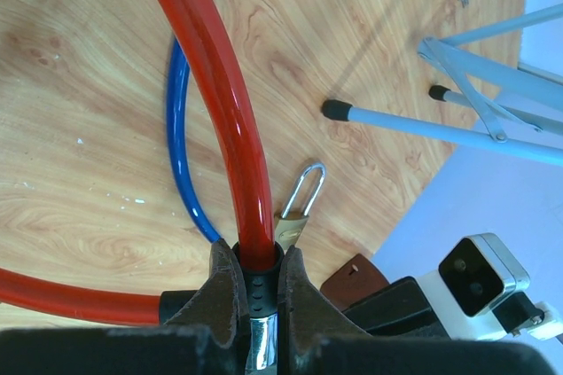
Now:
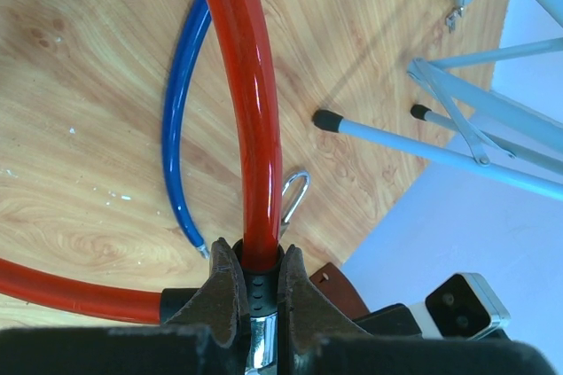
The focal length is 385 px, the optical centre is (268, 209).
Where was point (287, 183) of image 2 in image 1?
[302, 176]
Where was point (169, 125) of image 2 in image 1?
[173, 128]
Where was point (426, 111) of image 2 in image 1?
[445, 91]
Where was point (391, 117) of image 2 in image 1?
[408, 101]
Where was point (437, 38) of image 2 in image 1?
[449, 14]
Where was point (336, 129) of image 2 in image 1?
[346, 118]
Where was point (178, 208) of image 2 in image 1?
[192, 208]
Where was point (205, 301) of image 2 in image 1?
on the gripper
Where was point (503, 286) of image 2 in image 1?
[546, 268]
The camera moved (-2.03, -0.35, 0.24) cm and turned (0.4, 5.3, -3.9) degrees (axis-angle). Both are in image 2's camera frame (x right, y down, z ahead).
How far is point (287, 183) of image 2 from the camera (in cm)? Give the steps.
Match in image 1: (302, 176)
Lens distortion: small
With the camera's turn undone = (302, 176) rotated by (-0.4, -5.3, 3.9) degrees = (268, 180)
Disparity in x = 268 - 287 = -19 px
Pixels from centre = 268 - 268 = 0 px
Depth = (focal length * move right - pixels from centre * move ahead) / disparity = (385 * (-2.03) - 0 * 0.24) / (-19) = (-781.55 - 0) / (-19) = -781.55 / (-19) = 41.1 cm
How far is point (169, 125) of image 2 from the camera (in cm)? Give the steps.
Match in image 1: (173, 128)
Lens distortion: small
With the camera's turn undone = (173, 128) rotated by (-0.4, -5.3, 3.9) degrees = (140, 121)
Disparity in x = 140 - 169 = -29 px
Pixels from centre = 140 - 268 = -128 px
Depth = (focal length * move right - pixels from centre * move ahead) / disparity = (385 * (-2.03) - (-128) * 0.24) / (-29) = (-781.55 - (-30.72)) / (-29) = -750.83 / (-29) = 25.9 cm
